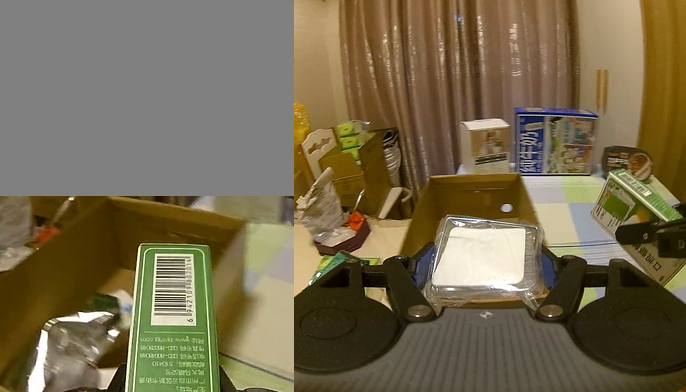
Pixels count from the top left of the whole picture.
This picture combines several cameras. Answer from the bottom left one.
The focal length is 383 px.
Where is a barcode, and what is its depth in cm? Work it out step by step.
Pixel: (173, 290)
Edges: (153, 289), (193, 289)
Span in the image = 193 - 153 = 40 px
True span ≈ 1.4 cm
Depth = focal length × true span / span in the image = 383 × 1.4 / 40 = 13.4 cm
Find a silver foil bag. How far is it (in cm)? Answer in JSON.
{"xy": [74, 353], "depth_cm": 40.8}
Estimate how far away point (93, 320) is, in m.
0.425
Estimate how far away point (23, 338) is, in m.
0.447
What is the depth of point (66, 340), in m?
0.411
